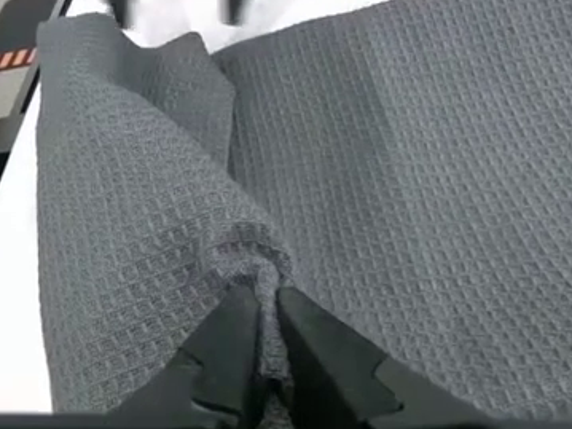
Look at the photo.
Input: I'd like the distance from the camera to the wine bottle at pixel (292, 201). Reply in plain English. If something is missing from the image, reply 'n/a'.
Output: n/a
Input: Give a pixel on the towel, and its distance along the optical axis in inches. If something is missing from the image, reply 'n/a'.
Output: (257, 259), 4.5 inches
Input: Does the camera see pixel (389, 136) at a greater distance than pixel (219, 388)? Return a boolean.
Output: True
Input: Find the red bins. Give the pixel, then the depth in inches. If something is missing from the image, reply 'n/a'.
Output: n/a
